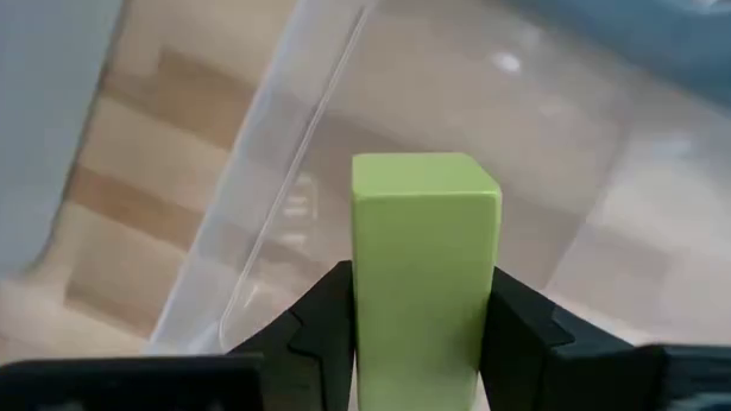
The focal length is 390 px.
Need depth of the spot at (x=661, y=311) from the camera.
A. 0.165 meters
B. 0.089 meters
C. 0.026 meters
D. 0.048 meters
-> A
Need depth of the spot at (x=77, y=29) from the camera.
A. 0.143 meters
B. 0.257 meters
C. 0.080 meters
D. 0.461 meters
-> A
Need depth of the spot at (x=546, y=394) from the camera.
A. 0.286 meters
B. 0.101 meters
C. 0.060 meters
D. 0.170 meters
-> C
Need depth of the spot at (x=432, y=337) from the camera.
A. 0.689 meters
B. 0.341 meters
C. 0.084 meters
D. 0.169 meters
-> C
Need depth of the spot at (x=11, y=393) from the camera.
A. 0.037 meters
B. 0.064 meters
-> A
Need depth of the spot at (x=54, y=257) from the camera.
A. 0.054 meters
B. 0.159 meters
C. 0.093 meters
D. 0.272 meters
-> B
